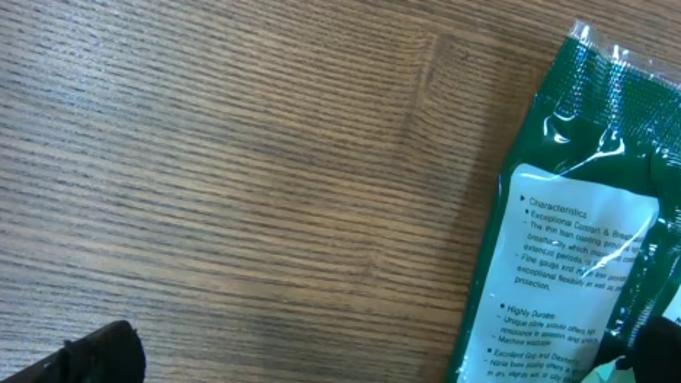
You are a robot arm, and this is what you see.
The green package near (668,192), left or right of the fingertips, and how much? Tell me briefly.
From here, 94 millimeters right.
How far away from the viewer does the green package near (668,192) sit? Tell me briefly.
Close to 157 millimeters.
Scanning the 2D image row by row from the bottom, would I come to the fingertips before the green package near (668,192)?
Yes.
